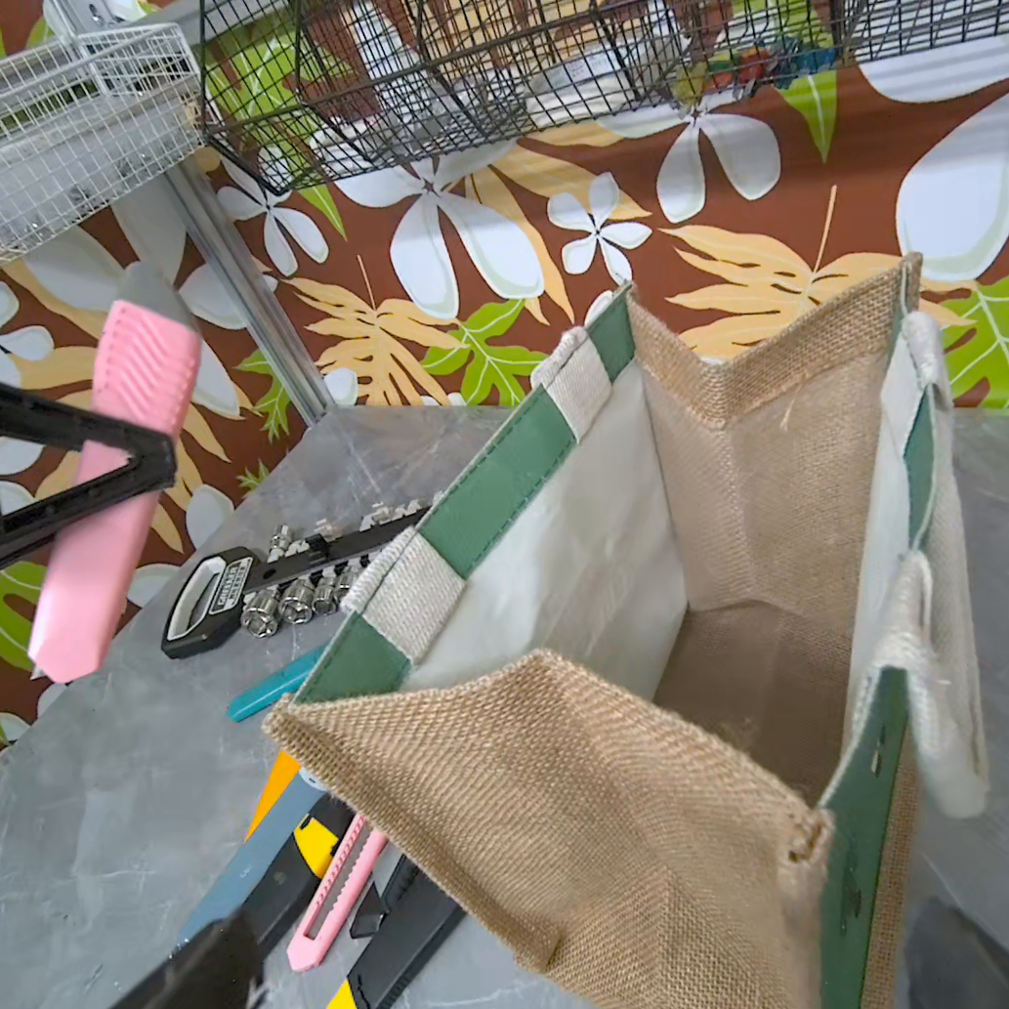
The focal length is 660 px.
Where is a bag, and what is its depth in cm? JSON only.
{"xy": [572, 686], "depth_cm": 18.8}
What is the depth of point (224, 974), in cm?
9.0
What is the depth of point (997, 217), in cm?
47.0
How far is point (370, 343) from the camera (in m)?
0.83
